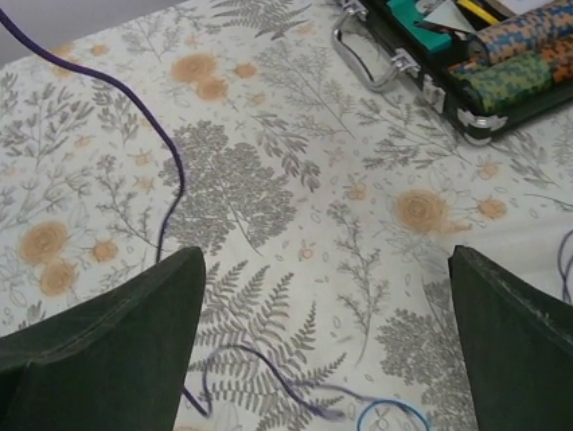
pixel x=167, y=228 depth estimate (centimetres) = 43
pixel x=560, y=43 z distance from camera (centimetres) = 42
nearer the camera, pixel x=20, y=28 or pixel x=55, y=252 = pixel x=55, y=252
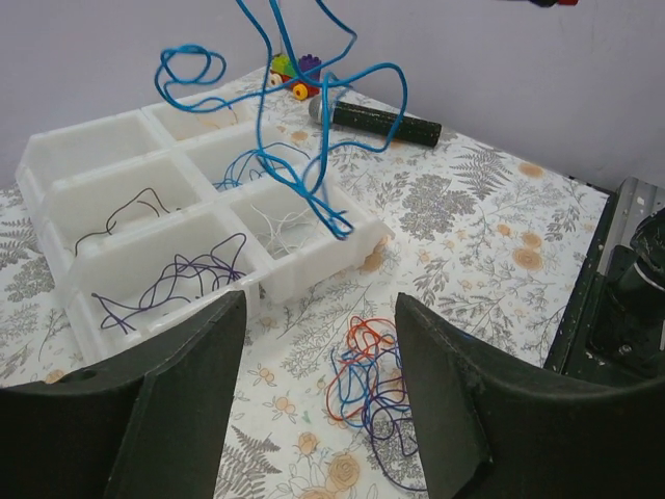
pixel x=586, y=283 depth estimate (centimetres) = 52
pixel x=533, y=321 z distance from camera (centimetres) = 48
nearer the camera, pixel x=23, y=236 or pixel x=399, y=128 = pixel x=23, y=236
